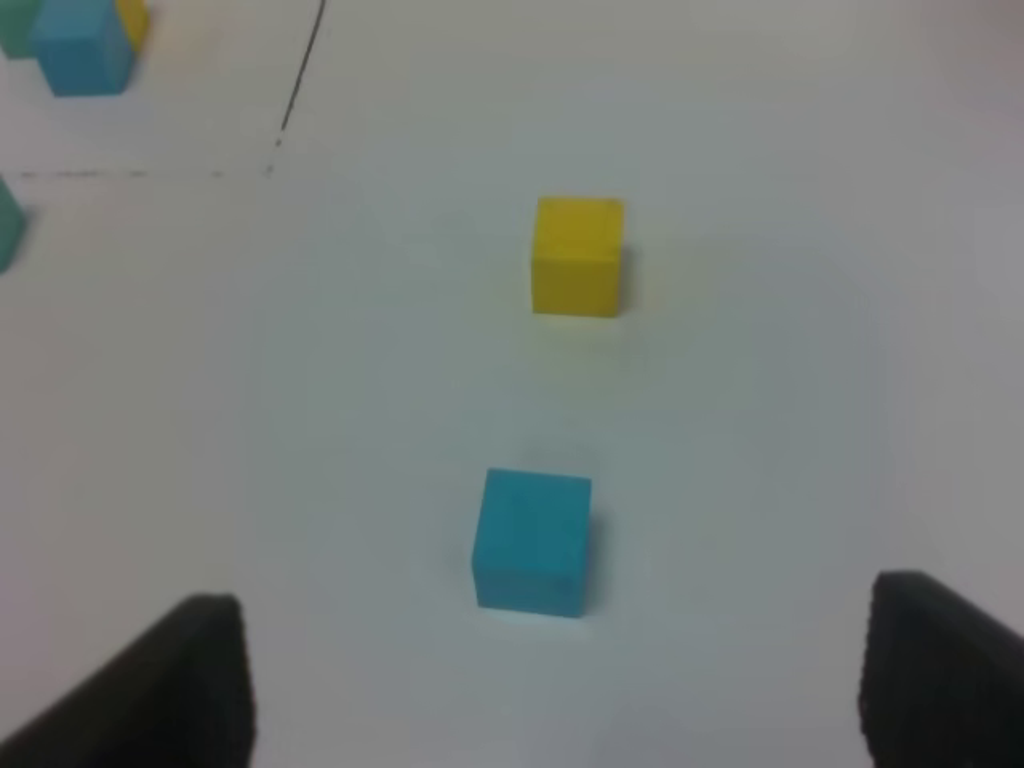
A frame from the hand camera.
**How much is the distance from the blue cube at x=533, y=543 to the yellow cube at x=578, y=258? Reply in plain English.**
Straight line: 145 mm.

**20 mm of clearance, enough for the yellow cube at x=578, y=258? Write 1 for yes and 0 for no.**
0

